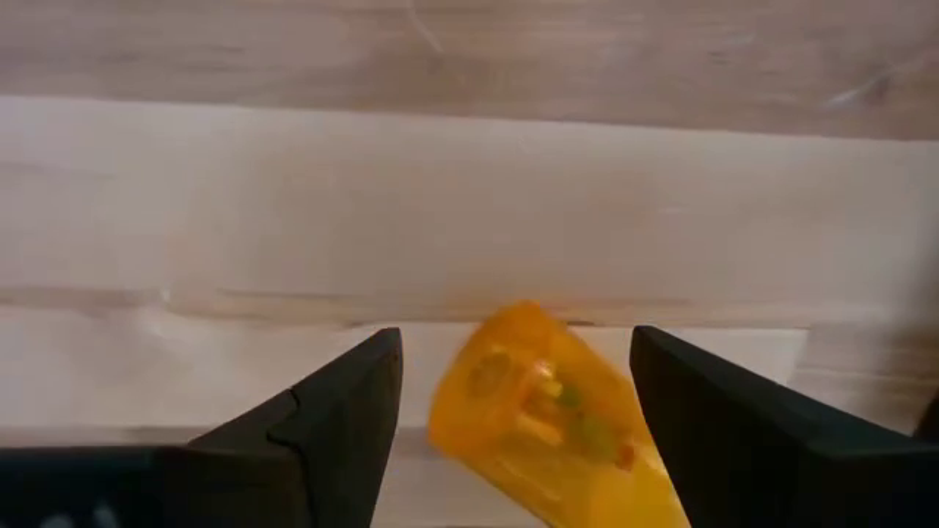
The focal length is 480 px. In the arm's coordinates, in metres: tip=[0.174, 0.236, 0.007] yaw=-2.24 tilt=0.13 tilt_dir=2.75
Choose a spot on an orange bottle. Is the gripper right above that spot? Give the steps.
Orange bottle: pixel (550, 411)
Spot straight below the gripper: (520, 313)
Error right in the picture ≈ 0.007 m
Error up in the picture ≈ -0.021 m
Picture right, in the arm's axes = (cos(yaw), sin(yaw)) = (cos(-2.24), sin(-2.24)) = (-0.620, -0.784)
Picture up, in the arm's axes = (-sin(yaw), cos(yaw)) = (0.784, -0.620)
Move = error right × picture right + error up × picture up = 0.007 × (-0.620, -0.784) + (-0.021) × (0.784, -0.620) = (-0.021, 0.008) m
Goal = tip + move = (0.174, 0.236) + (-0.021, 0.008) = (0.153, 0.244) m
Length of the move = √((-0.021)² + 0.008²) = 0.022 m
Lined up (within 0.02 m)? 0.022 ≥ 0.02, so no
